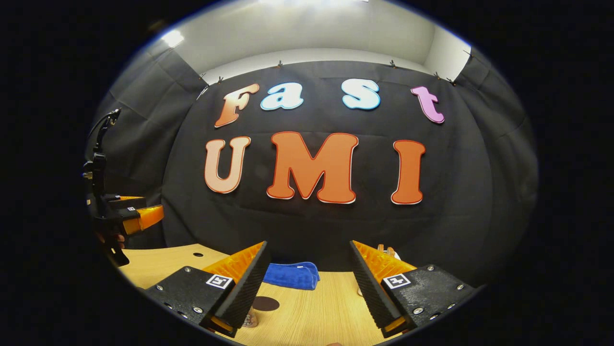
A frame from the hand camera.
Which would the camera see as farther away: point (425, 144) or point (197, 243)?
point (197, 243)
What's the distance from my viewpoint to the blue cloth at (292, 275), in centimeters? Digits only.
51.2
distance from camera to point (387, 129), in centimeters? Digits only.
61.1
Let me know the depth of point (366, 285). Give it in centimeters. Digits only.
7.9
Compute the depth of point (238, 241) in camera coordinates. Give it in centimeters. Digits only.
64.4
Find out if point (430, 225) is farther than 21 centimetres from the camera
yes
